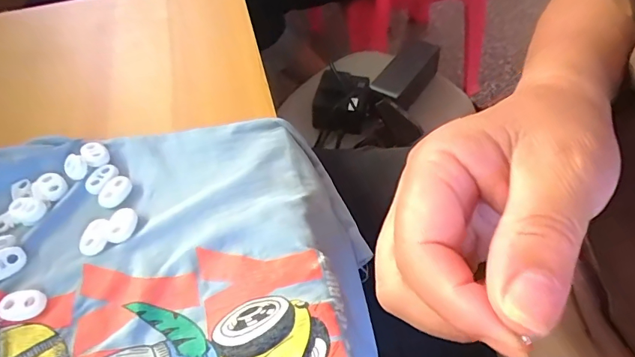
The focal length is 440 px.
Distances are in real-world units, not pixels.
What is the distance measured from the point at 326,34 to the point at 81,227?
1.203 metres

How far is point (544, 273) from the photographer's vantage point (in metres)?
0.120

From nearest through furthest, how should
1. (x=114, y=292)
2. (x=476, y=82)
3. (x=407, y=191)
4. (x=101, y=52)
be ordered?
(x=407, y=191) < (x=114, y=292) < (x=101, y=52) < (x=476, y=82)

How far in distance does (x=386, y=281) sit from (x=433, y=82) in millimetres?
582

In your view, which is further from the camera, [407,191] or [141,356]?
[141,356]

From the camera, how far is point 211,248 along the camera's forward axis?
0.244 meters

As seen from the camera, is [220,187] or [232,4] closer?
[220,187]

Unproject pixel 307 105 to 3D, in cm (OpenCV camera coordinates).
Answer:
(-1.7, -11.7, 70.3)

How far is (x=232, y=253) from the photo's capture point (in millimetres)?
243

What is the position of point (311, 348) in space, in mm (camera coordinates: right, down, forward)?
(-3, 80, 208)

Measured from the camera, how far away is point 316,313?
0.705 feet

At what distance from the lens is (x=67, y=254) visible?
0.248m

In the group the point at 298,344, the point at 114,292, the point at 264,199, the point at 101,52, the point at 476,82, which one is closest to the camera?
the point at 298,344

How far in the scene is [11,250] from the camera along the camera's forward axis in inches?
9.68

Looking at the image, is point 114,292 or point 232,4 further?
point 232,4

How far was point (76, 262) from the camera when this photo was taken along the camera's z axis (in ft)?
0.799

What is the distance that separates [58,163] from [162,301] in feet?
0.423

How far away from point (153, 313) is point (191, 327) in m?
0.022

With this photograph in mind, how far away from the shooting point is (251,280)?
0.757 ft

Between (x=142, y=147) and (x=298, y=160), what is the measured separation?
0.355 ft

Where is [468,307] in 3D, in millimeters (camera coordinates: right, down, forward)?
(43, 36, 123)

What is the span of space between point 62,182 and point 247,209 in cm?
12.2

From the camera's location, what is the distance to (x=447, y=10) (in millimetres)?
1328
